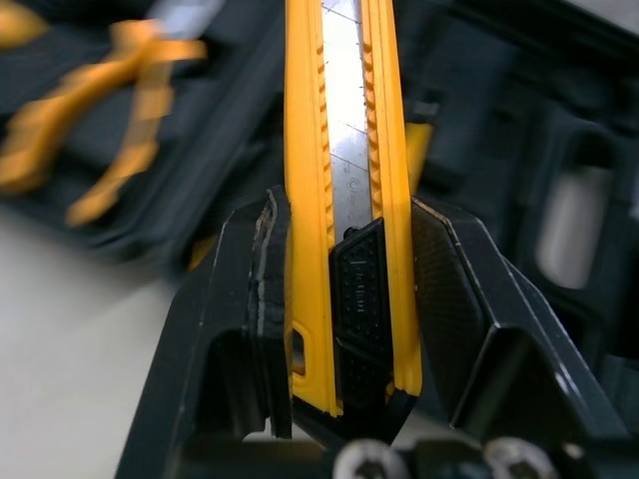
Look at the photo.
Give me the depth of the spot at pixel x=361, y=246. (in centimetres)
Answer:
Roughly 9.1 cm
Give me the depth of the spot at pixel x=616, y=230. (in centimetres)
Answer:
Roughly 19.0 cm
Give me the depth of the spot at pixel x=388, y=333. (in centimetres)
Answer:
Roughly 8.7 cm
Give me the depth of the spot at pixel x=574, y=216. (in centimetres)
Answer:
Roughly 20.0 cm
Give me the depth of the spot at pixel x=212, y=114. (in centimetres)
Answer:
Roughly 16.7 cm
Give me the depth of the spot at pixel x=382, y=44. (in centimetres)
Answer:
Roughly 10.1 cm
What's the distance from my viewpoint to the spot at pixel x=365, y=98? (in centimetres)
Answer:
Roughly 10.0 cm
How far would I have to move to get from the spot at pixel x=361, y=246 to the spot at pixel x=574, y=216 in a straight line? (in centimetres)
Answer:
Roughly 16.4 cm
